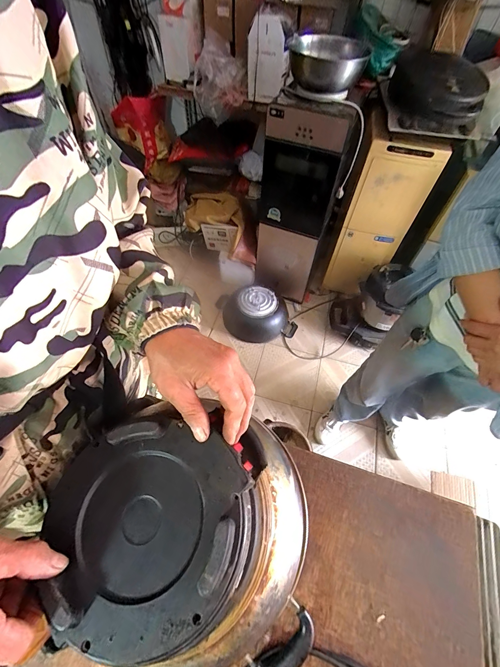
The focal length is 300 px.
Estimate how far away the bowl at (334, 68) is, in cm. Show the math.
Edges: (289, 57), (370, 57)
True size ≈ 23.3 cm
Apparent size = 370 - 289 = 81 px
Distance = focal length × true size / apparent size = 300 × 23.3 / 81 = 86.3 cm
